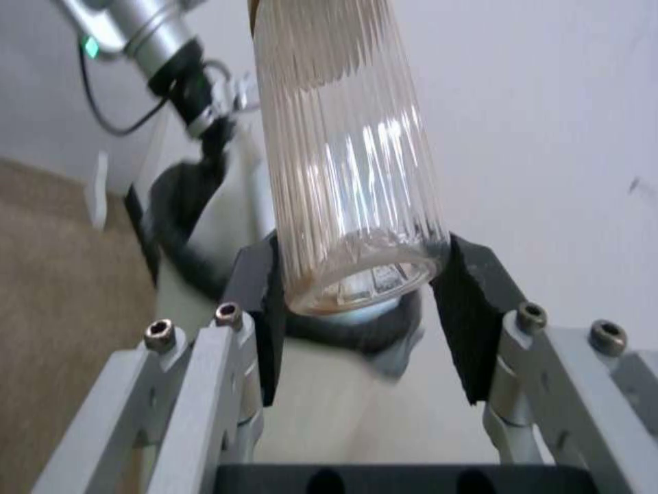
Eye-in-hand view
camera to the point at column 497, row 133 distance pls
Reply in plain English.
From the lens, the point at column 497, row 133 is about 17.7 in away.
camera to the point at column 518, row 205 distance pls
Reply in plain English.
From the lens, the point at column 518, row 205 is about 16.7 in away.
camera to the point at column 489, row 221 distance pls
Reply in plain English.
From the lens, the point at column 489, row 221 is about 17.5 in away.
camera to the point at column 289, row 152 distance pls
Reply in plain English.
From the lens, the point at column 289, row 152 is about 4.3 in away.
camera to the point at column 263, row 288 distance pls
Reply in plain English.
From the lens, the point at column 263, row 288 is about 3.7 in away.
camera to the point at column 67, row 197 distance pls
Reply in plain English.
From the lens, the point at column 67, row 197 is about 34.5 in away.
